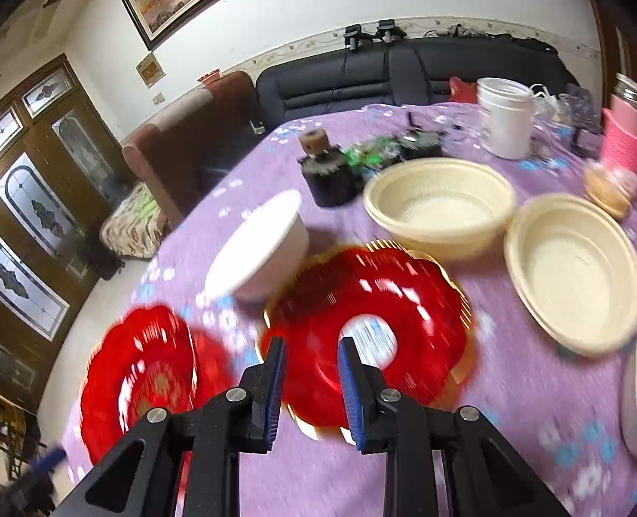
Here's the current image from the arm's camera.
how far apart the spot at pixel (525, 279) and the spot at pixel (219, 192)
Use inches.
18.4 inches
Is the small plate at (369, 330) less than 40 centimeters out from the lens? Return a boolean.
true
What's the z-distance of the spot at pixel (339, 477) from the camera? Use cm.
13.6 centimeters
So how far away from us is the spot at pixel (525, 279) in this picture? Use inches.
5.8 inches
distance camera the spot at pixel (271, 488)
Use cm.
13.9 centimeters
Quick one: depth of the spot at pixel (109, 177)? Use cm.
226.4 centimeters
